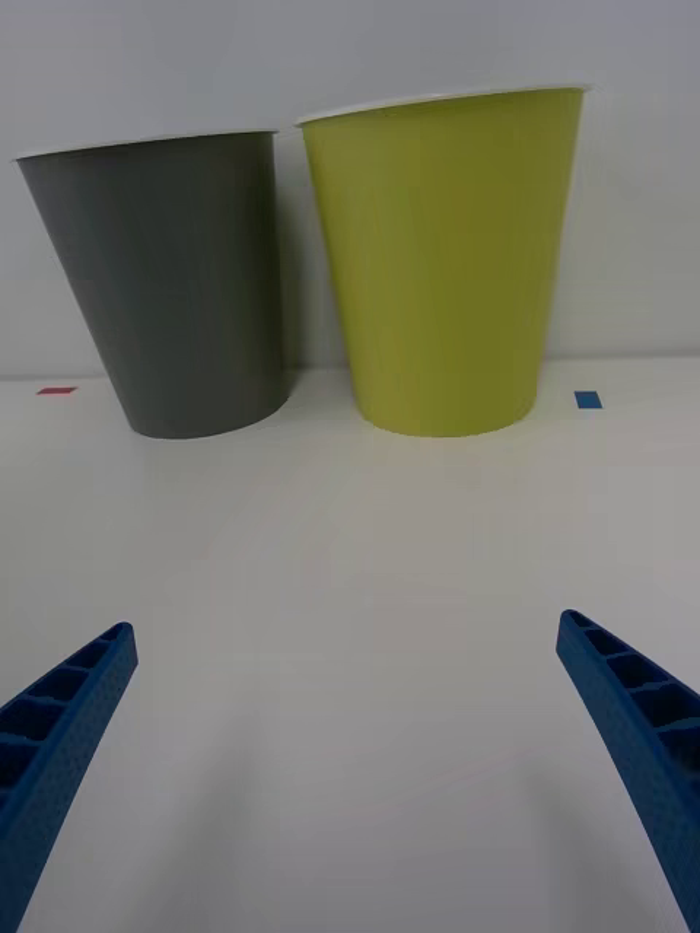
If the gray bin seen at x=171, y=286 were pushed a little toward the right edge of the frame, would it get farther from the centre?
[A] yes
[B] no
B
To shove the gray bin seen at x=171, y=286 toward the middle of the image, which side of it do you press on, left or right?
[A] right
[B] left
B
